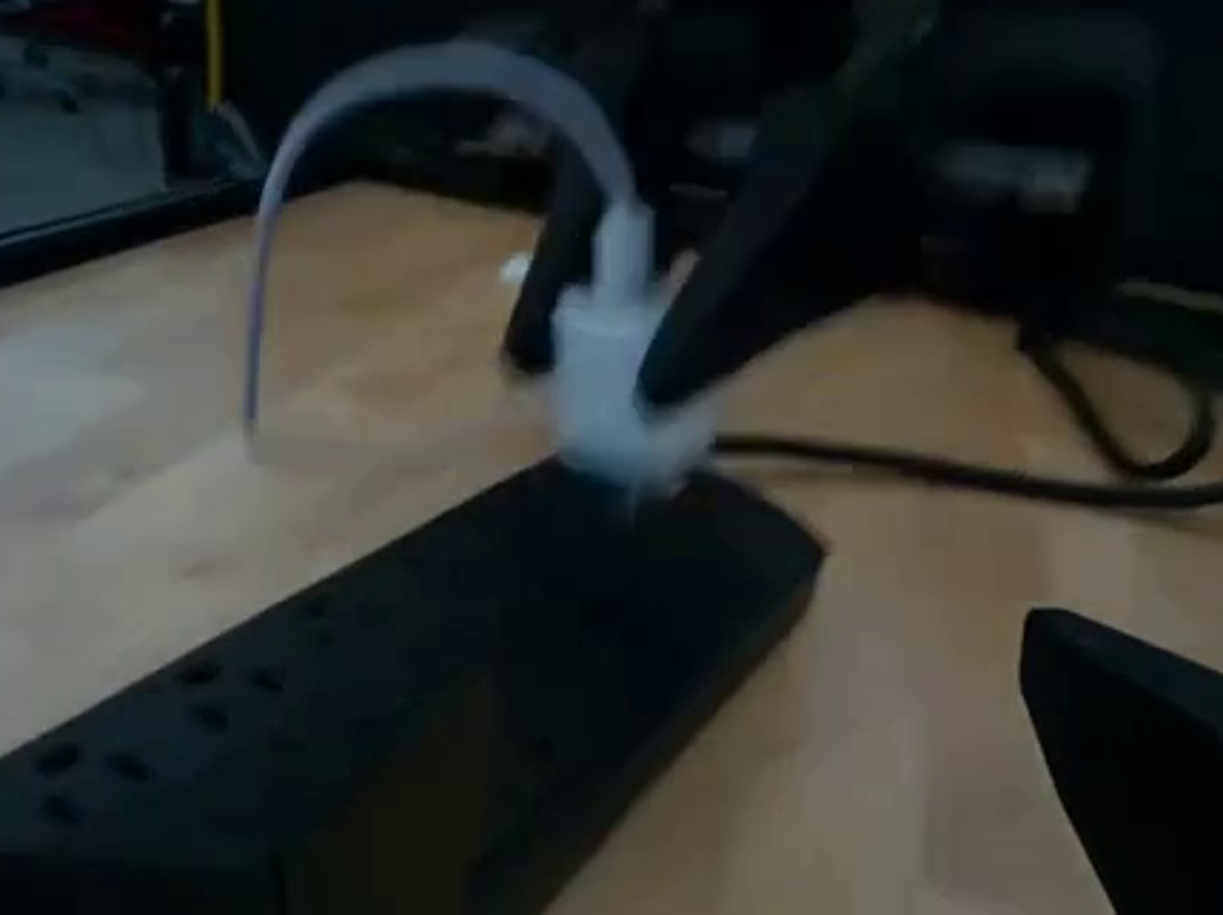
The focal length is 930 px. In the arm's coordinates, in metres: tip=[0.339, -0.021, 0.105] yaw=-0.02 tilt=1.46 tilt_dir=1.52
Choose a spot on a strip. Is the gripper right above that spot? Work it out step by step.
Strip: at (383, 708)
Where the gripper would land: below the picture
Error right in the picture ≈ -0.036 m
Error up in the picture ≈ -0.029 m (measured in the arm's xy plane; from this camera angle, the point appears above the landing spot)
Picture right, in the arm's axes = (cos(yaw), sin(yaw)) = (cos(-0.02), sin(-0.02)) = (1.000, -0.020)
Picture up, in the arm's axes = (-sin(yaw), cos(yaw)) = (0.020, 1.000)
Move = error right · picture right + error up · picture up = -0.036 · (1.000, -0.020) + (-0.029) · (0.020, 1.000) = (-0.037, -0.028) m
New position = tip + move = (0.339, -0.021) + (-0.037, -0.028) = (0.302, -0.049) m
Distance to move = √((-0.037)² + (-0.028)²) = 0.046 m
Lined up (within 0.02 m)? 0.046 ≥ 0.02, so no
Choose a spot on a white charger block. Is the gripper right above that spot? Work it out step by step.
White charger block: at (605, 417)
Where the gripper would land: below the picture
Error right in the picture ≈ -0.023 m
Error up in the picture ≈ 0.096 m
Picture right, in the arm's axes = (cos(yaw), sin(yaw)) = (cos(-0.02), sin(-0.02)) = (1.000, -0.020)
Picture up, in the arm's axes = (-sin(yaw), cos(yaw)) = (0.020, 1.000)
Move = error right · picture right + error up · picture up = -0.023 · (1.000, -0.020) + 0.096 · (0.020, 1.000) = (-0.021, 0.096) m
New position = tip + move = (0.339, -0.021) + (-0.021, 0.096) = (0.318, 0.075) m
Distance to move = √((-0.021)² + 0.096²) = 0.098 m
Lined up (within 0.02 m)? 0.098 ≥ 0.02, so no
